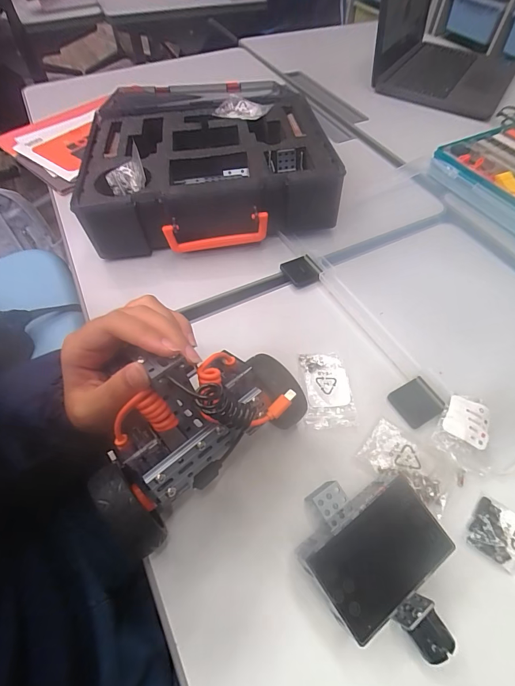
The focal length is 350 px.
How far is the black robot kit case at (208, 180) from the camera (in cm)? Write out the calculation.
Edge pixels: (74, 185), (346, 173)
Real size ~ 36.7 cm
Size in the image = sqrt((346 - 74)**2 + (185 - 173)**2) = 272 px
Depth = focal length * real size / size in the image = 350 * 36.7 / 272 = 47.2 cm
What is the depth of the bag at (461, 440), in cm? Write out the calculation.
Edge pixels: (462, 396), (462, 471)
Real size ~ 6.4 cm
Size in the image = 471 - 396 = 75 px
Depth = focal length * real size / size in the image = 350 * 6.4 / 75 = 29.9 cm
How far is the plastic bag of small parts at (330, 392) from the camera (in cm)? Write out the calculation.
Edge pixels: (323, 354), (331, 428)
Real size ~ 7.0 cm
Size in the image = sqrt((331 - 323)**2 + (428 - 354)**2) = 74 px
Depth = focal length * real size / size in the image = 350 * 7.0 / 74 = 33.1 cm
